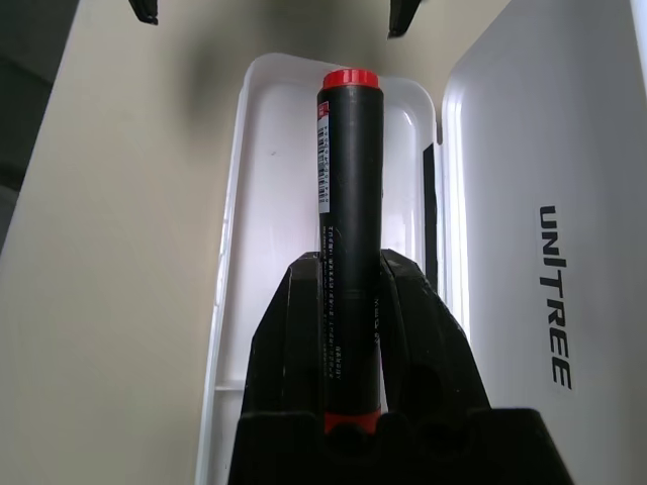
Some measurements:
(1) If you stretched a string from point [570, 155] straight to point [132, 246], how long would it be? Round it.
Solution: I'd say 15 centimetres.
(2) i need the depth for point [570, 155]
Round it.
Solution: Estimated at 11 centimetres.
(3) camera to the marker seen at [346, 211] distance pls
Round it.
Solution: Roughly 10 centimetres.
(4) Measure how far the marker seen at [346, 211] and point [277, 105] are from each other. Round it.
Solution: Approximately 9 centimetres.
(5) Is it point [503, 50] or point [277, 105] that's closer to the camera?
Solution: Looks like point [503, 50].
